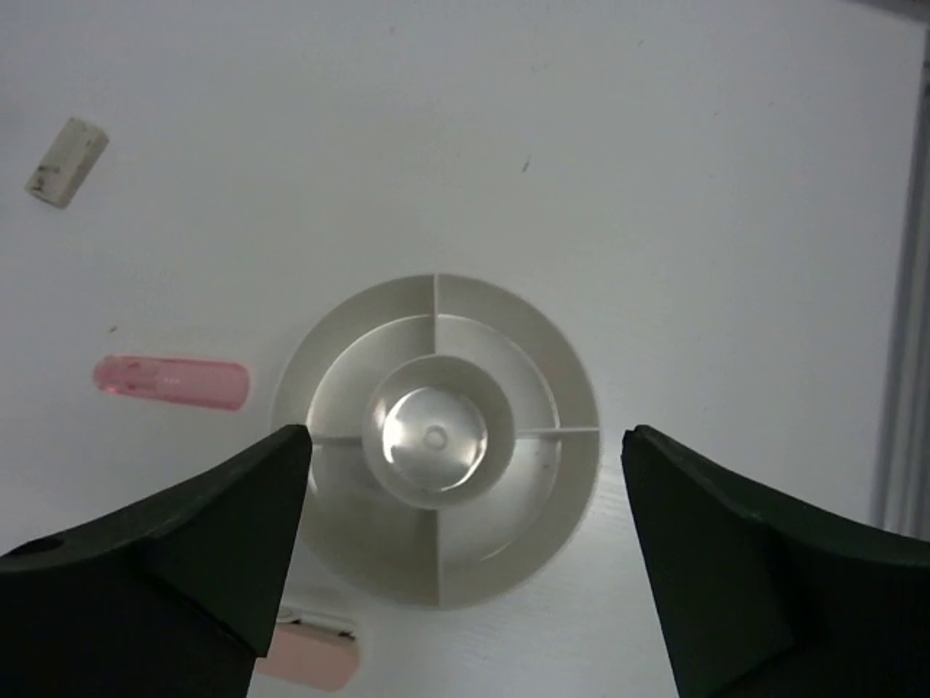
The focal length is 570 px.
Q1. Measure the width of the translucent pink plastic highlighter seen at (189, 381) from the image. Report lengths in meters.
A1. The translucent pink plastic highlighter seen at (189, 381) has a width of 0.024 meters.

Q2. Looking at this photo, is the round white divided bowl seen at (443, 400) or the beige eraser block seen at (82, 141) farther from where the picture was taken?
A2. Between the beige eraser block seen at (82, 141) and the round white divided bowl seen at (443, 400), the one that lies farther from the camera is the beige eraser block.

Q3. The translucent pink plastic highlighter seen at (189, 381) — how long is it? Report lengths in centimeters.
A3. The true length of the translucent pink plastic highlighter seen at (189, 381), not its pixel size, is 9.0 centimeters.

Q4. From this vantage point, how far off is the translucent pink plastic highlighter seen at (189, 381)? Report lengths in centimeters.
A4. The translucent pink plastic highlighter seen at (189, 381) is at a depth of 33.0 centimeters.

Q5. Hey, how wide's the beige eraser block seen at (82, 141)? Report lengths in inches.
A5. In reality, the beige eraser block seen at (82, 141) is 1.0 inches wide.

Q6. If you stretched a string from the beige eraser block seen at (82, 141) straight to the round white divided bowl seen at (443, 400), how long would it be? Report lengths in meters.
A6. The distance of the beige eraser block seen at (82, 141) from the round white divided bowl seen at (443, 400) is about 0.296 meters.

